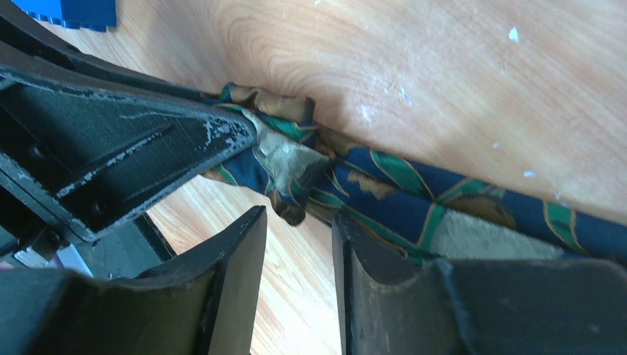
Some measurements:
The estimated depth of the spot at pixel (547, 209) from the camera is 10.8 cm.
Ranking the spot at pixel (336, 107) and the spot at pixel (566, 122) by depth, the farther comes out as the spot at pixel (336, 107).
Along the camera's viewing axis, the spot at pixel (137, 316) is 4.7 cm out.
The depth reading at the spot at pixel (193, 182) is 20.9 cm.
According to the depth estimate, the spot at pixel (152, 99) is 12.3 cm from the camera.
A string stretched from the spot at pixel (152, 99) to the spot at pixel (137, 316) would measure 9.8 cm.
